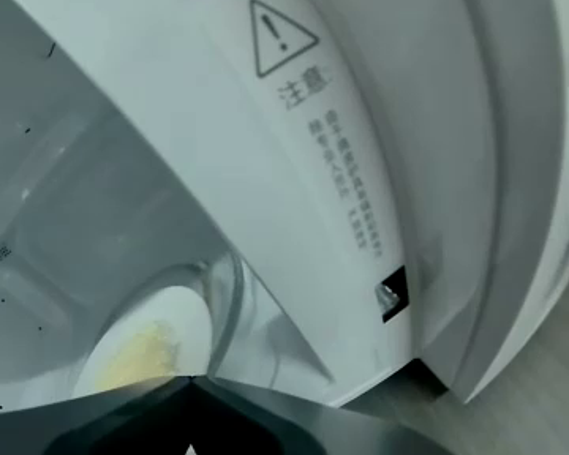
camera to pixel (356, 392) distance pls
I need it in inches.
Depth: 4.4 in.

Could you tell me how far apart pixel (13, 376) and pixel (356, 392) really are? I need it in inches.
Around 13.5 in.

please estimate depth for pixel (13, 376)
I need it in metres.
I'd estimate 0.119 m.

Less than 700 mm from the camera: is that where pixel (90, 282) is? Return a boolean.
true

